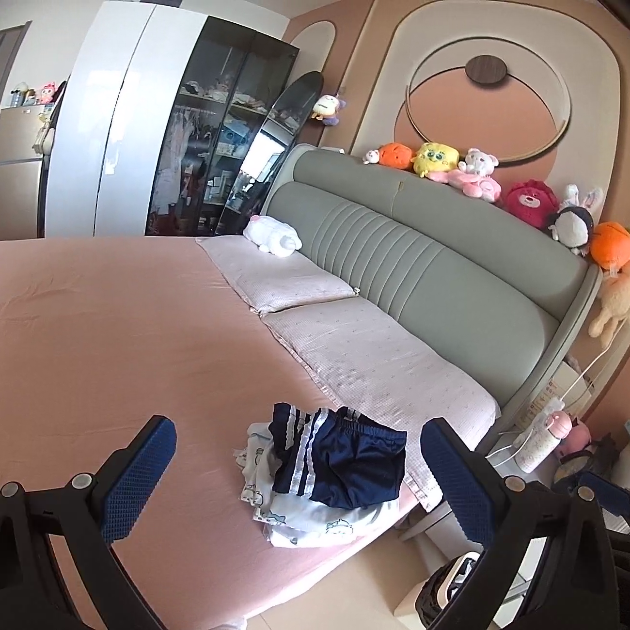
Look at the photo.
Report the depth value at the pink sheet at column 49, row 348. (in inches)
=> 19.5 inches.
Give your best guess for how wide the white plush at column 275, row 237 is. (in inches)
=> 6.0 inches.
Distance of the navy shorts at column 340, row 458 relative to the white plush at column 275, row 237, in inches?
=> 41.3 inches.
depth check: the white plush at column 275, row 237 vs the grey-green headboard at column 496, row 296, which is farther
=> The white plush.
